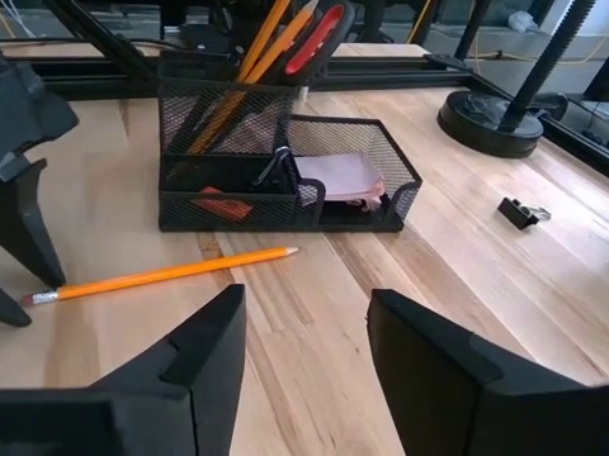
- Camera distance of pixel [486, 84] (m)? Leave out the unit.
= 0.66
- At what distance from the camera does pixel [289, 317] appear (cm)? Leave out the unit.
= 27
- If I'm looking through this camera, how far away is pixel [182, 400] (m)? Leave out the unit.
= 0.05
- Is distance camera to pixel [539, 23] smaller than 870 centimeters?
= yes
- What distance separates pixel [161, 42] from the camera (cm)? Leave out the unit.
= 57
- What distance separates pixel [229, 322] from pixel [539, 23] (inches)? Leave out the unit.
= 208
